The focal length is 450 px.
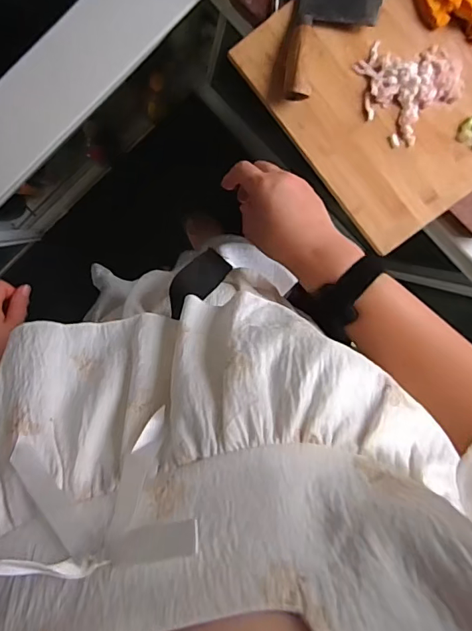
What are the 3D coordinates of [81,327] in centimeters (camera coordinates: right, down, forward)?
(-11.5, 0.7, 31.6)

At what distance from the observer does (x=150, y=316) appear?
1.075 ft

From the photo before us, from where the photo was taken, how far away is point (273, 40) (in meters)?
0.555

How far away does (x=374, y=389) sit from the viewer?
274 mm

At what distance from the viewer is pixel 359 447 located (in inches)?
9.57

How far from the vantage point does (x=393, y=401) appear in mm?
268

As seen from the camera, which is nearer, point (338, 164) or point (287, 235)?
point (287, 235)

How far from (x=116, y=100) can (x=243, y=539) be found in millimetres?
1154

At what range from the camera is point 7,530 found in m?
0.210

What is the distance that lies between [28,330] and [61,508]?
0.128m

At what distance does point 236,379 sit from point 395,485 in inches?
3.23

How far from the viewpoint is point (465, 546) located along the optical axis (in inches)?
7.17

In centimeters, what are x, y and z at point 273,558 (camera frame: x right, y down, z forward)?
(1.1, 8.9, 18.8)

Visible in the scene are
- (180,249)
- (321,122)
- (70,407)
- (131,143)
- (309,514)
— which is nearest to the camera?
(309,514)

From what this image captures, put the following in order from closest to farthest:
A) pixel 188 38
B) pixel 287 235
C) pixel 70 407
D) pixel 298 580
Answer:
1. pixel 298 580
2. pixel 70 407
3. pixel 287 235
4. pixel 188 38

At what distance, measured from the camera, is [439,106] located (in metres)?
0.607

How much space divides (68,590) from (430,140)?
630 millimetres

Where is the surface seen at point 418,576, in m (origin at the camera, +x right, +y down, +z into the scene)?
(0.058, 0.086, 0.182)

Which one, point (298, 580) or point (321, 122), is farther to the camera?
point (321, 122)

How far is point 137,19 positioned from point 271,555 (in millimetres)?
658

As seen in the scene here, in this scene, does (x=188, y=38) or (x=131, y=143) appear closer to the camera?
(x=188, y=38)

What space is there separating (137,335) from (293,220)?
176mm

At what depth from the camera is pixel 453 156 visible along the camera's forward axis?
625mm
